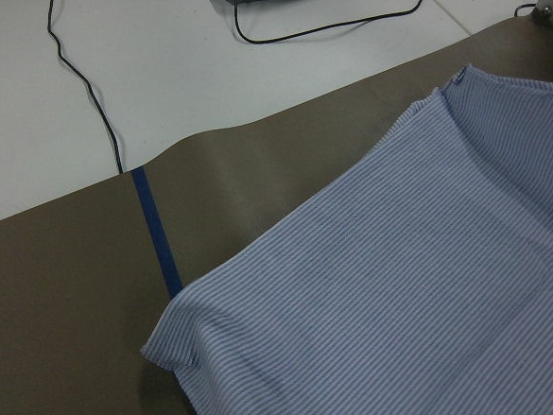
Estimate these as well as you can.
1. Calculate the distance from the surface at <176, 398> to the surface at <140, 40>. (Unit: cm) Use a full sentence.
The surface at <140, 40> lies at a distance from the surface at <176, 398> of about 48.8 cm.
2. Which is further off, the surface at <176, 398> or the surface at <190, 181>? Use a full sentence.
Of the surface at <176, 398> and the surface at <190, 181>, the camera is farther from the surface at <190, 181>.
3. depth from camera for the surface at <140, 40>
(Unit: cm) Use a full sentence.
The surface at <140, 40> sits 58.9 cm from the camera.
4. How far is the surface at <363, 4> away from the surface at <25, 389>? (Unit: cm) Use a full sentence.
The Euclidean distance from the surface at <363, 4> to the surface at <25, 389> measures 56.2 cm.
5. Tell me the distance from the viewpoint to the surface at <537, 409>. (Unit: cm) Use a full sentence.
Along the camera's viewing axis, the surface at <537, 409> is 23.3 cm out.
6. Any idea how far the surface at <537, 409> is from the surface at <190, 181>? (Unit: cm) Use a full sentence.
The distance from the surface at <537, 409> to the surface at <190, 181> is 26.0 cm.
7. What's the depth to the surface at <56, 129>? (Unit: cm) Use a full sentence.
The distance between the lens and the surface at <56, 129> is 52.1 cm.
